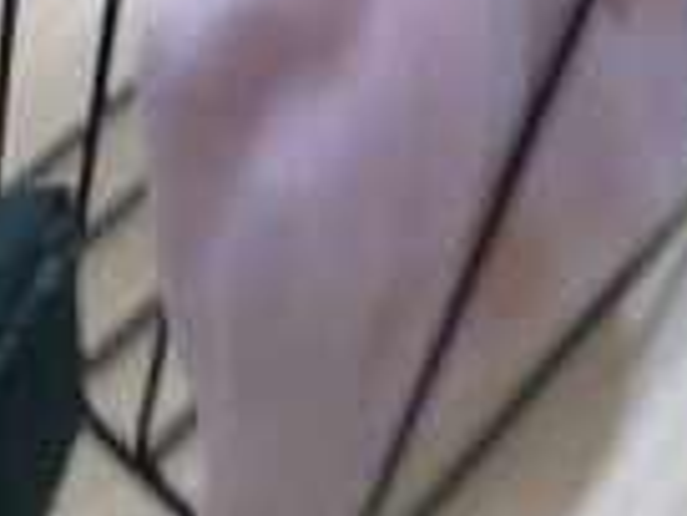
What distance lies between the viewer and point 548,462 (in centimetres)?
27.7

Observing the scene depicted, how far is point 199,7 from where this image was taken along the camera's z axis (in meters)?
0.151

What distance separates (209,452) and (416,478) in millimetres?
73

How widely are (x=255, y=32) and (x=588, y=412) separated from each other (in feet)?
0.556

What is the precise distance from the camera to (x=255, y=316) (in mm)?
174

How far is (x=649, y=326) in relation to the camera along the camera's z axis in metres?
0.294

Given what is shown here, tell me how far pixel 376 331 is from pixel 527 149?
0.038m

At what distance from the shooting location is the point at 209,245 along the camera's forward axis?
17.2 cm

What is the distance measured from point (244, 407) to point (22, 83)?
0.194 m

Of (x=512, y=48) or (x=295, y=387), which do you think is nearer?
(x=512, y=48)

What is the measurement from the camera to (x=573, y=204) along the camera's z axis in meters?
0.206

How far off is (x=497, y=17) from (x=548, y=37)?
23 mm

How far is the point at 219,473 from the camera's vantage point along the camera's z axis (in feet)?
0.740

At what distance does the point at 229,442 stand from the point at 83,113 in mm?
165

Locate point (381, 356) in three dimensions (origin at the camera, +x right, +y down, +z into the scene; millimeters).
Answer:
(6, 16, 185)

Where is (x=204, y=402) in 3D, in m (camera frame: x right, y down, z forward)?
(-0.026, 0.027, 0.205)

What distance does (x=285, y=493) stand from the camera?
22.2cm

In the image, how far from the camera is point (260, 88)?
0.152 metres

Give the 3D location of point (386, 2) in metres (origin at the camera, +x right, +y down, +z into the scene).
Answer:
(0.005, -0.032, 0.137)
